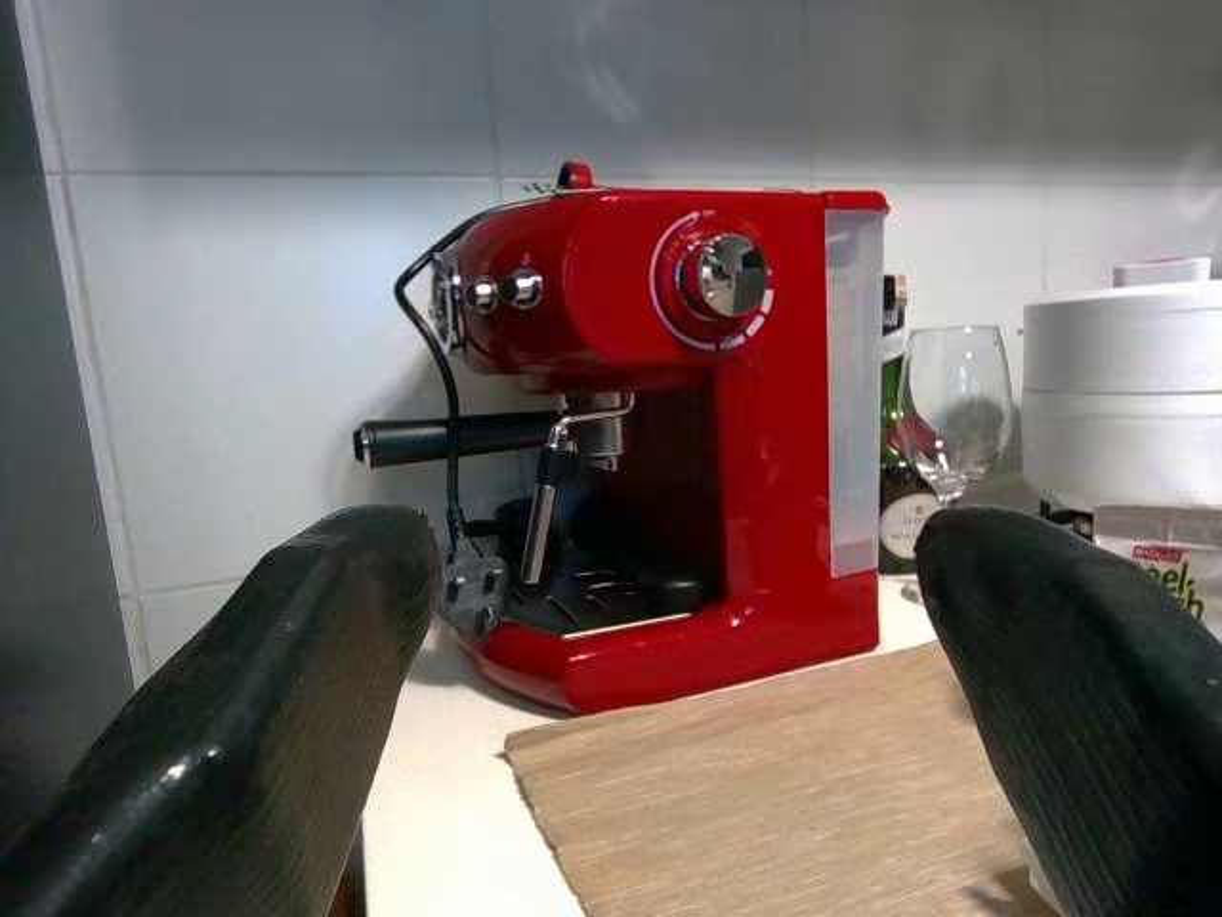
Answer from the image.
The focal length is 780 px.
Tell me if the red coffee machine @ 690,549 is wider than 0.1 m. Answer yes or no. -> yes
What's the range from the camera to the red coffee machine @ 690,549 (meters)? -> 0.472 m
